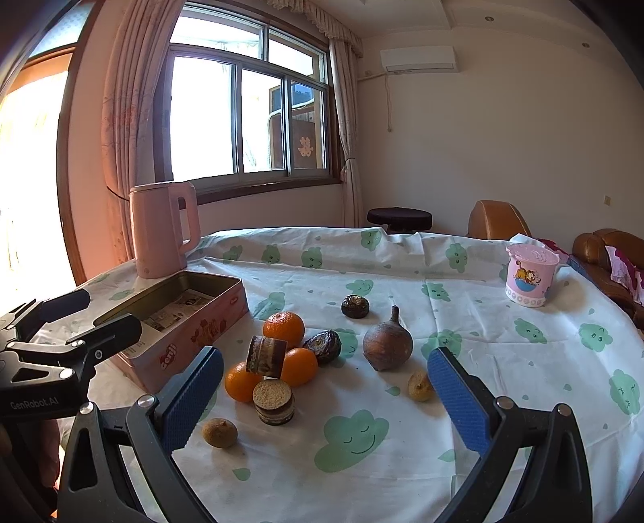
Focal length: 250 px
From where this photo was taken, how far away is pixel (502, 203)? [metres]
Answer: Approx. 1.178 m
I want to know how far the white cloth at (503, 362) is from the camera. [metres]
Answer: Approx. 0.210 m
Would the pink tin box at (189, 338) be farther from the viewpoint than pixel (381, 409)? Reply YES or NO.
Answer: YES
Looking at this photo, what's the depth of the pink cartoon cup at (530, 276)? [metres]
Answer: Approx. 0.286 m
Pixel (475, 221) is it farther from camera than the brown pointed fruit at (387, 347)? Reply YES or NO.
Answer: YES
